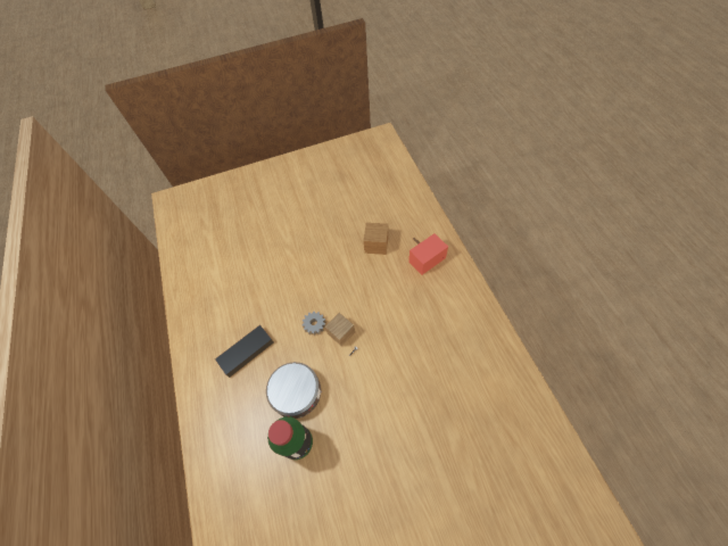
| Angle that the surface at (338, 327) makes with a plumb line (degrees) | 89 |
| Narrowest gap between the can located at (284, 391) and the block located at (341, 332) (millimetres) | 64 |
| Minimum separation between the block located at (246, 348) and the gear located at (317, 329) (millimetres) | 57 |
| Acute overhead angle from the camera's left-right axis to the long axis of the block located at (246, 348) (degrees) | 41 |
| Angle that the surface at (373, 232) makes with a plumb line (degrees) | 90 |
